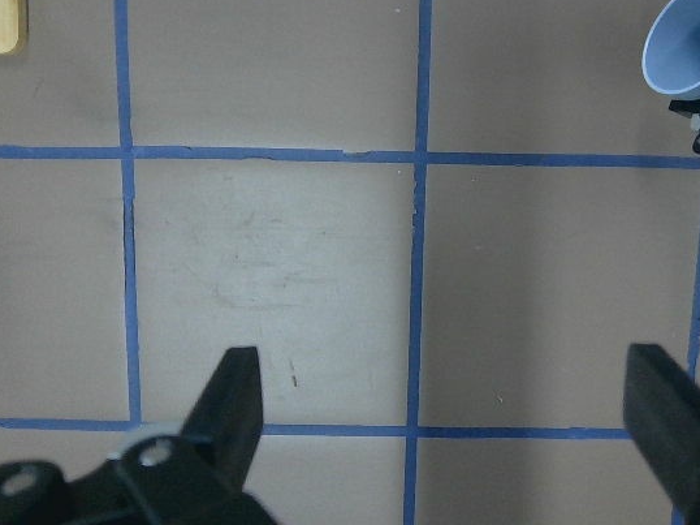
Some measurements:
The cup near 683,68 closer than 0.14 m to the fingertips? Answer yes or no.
No.
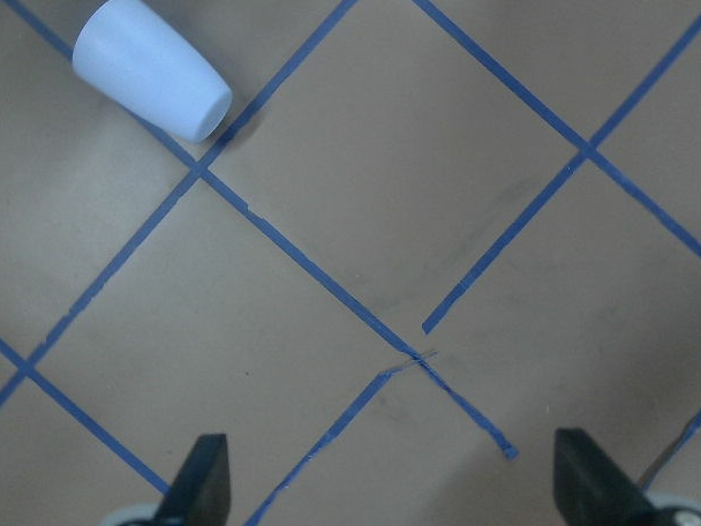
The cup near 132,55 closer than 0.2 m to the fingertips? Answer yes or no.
No.
